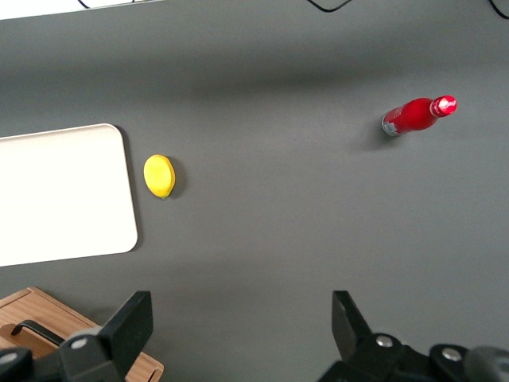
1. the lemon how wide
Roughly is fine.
2in
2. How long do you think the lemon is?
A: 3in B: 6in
A
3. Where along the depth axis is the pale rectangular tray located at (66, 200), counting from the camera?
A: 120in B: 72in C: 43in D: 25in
D
